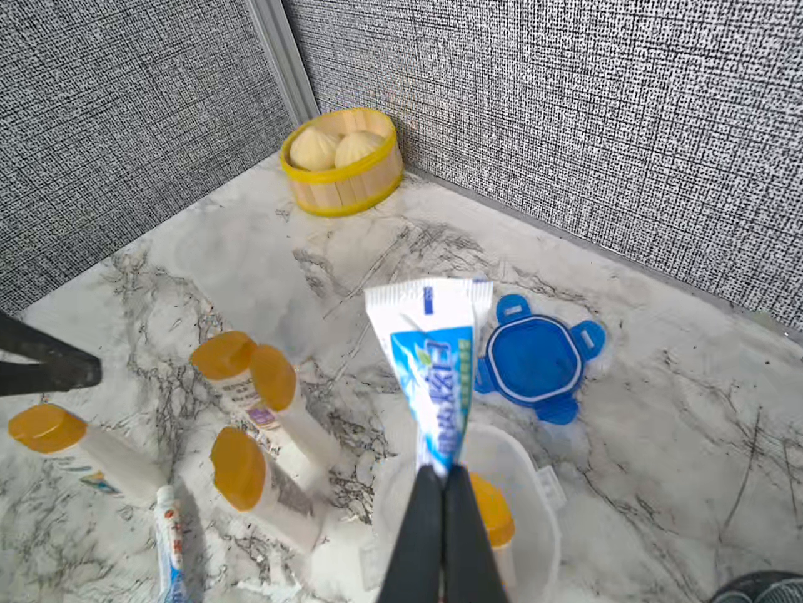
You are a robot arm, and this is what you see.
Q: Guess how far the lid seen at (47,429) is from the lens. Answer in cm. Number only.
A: 26.8
